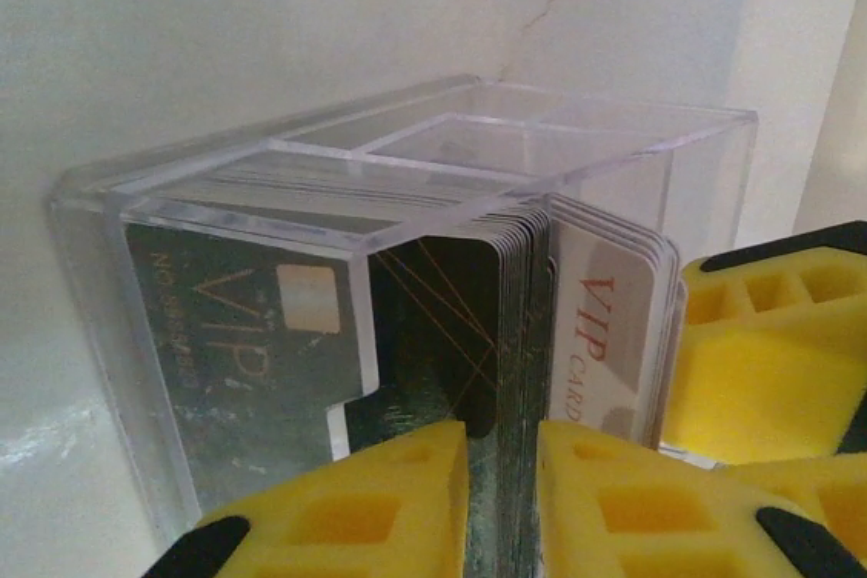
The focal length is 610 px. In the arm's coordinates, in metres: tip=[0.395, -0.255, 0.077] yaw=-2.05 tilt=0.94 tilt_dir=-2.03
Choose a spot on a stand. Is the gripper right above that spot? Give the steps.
Stand: pixel (461, 119)
Going straight down, the gripper lands at: (486, 441)
Offset right in the image ~ 0.054 m (measured parallel to the ground, though from here the point appears left of the landing spot)
Offset up in the image ~ 0.033 m
Image right, in the arm's axes = (cos(yaw), sin(yaw)) = (cos(-2.05), sin(-2.05)) = (-0.461, -0.887)
Image up, in the arm's axes = (-sin(yaw), cos(yaw)) = (0.887, -0.461)
Move = offset right * image right + offset up * image up = 0.054 * (-0.461, -0.887) + 0.033 * (0.887, -0.461) = (0.004, -0.063) m
Goal = tip + move = (0.395, -0.255) + (0.004, -0.063) = (0.399, -0.318) m
Length of the move = sqrt(0.004**2 + (-0.063)**2) = 0.063 m
Lined up (within 0.02 m)? 0.063 >= 0.02, so no
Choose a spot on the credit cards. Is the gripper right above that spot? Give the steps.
Credit cards: pixel (461, 303)
Going straight down, the gripper lands at: (486, 441)
Offset right in the image ~ 0.001 m
Offset up in the image ~ 0.024 m
Image right, in the arm's axes = (cos(yaw), sin(yaw)) = (cos(-2.05), sin(-2.05)) = (-0.461, -0.887)
Image up, in the arm's axes = (-sin(yaw), cos(yaw)) = (0.887, -0.461)
Move = offset right * image right + offset up * image up = 0.001 * (-0.461, -0.887) + 0.024 * (0.887, -0.461) = (0.021, -0.012) m
Goal = tip + move = (0.395, -0.255) + (0.021, -0.012) = (0.416, -0.267) m
Length of the move = sqrt(0.021**2 + (-0.012)**2) = 0.024 m
Lined up (within 0.02 m)? 0.024 >= 0.02, so no
